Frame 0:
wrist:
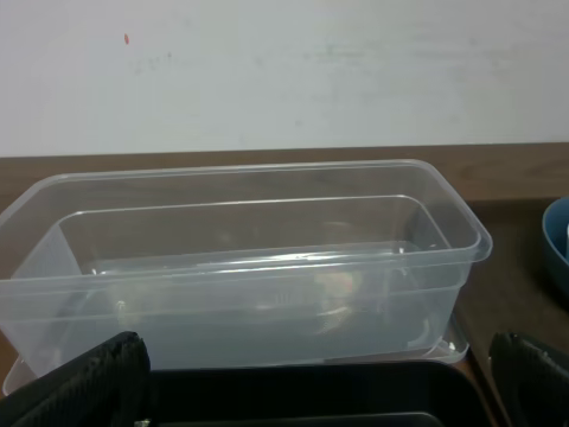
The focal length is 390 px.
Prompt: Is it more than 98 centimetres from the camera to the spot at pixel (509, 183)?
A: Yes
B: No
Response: B

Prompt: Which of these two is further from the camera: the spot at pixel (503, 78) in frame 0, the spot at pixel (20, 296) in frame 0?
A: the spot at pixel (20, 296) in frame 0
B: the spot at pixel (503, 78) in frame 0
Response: B

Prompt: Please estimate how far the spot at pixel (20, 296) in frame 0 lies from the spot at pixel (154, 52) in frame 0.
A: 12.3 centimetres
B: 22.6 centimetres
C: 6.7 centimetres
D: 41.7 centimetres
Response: D

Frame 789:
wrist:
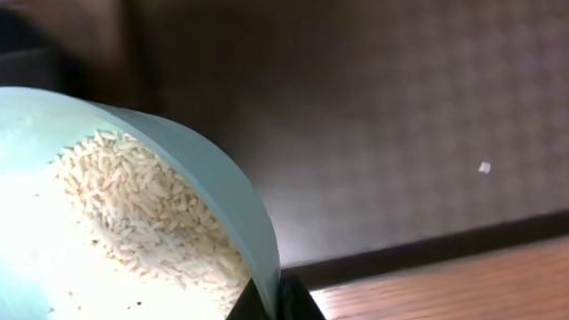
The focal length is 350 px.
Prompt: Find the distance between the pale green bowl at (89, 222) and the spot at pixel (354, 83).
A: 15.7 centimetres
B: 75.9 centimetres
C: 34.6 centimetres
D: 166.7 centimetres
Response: A

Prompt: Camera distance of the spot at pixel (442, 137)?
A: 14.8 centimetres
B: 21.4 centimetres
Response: B

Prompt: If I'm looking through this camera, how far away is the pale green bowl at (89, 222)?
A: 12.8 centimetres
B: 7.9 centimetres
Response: A

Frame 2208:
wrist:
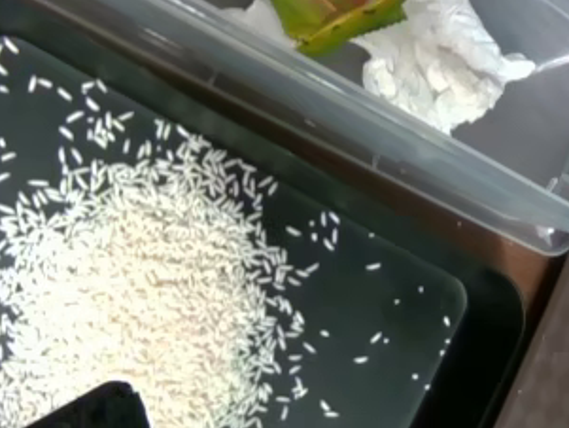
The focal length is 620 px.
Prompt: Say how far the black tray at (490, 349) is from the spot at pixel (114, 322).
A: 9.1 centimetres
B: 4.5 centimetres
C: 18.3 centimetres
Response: C

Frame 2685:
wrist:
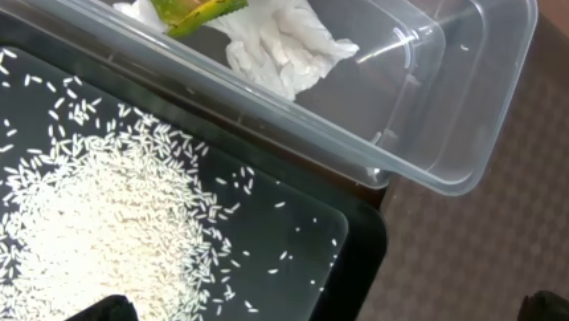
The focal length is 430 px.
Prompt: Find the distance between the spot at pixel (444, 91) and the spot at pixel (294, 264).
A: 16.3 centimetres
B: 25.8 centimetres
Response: A

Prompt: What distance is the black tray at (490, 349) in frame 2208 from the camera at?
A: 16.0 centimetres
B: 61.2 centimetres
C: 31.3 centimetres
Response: C

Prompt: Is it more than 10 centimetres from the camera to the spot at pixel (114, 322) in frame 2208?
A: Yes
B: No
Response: A

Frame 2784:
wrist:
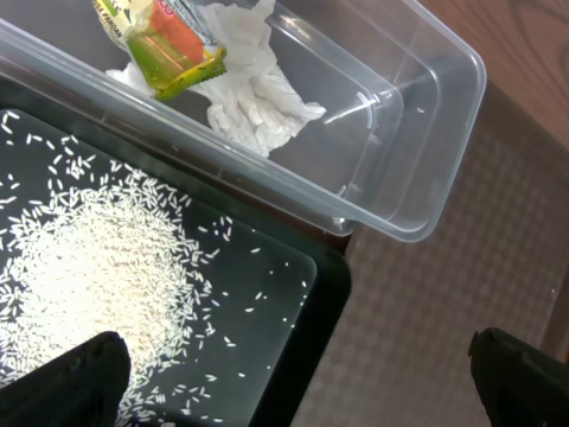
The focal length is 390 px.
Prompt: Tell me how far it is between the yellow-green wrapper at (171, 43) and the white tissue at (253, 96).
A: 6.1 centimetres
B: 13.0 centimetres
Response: A

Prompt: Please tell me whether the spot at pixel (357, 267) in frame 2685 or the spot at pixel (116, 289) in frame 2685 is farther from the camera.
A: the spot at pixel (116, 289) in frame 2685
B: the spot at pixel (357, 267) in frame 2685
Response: B

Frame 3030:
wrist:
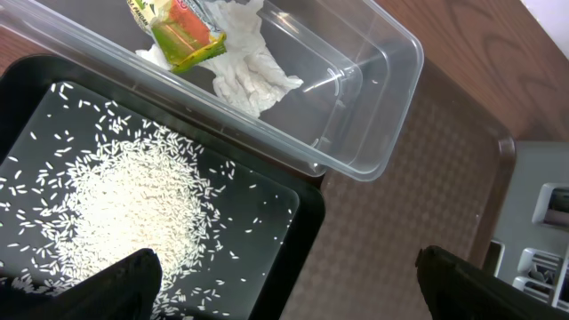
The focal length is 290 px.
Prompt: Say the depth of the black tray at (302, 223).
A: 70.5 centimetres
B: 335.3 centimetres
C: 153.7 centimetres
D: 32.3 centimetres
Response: D

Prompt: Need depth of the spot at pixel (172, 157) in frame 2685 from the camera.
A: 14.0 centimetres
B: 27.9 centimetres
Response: B

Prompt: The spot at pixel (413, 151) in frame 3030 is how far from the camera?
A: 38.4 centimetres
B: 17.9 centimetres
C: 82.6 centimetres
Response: A

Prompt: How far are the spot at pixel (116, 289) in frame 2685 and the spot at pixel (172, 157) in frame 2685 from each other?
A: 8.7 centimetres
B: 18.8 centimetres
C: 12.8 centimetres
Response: A

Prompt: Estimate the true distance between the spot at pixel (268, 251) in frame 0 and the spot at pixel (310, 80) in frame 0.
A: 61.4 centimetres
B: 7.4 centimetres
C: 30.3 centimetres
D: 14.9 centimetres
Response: C

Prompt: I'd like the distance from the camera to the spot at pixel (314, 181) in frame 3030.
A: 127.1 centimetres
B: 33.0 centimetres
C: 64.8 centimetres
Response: B

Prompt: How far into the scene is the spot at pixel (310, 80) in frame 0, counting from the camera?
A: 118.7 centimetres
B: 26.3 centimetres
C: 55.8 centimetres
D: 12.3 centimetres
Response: C

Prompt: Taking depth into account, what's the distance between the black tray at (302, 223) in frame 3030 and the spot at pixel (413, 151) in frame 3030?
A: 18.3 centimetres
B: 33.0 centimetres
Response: A

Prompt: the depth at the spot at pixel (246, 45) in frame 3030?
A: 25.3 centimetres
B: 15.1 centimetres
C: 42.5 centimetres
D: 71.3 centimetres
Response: A

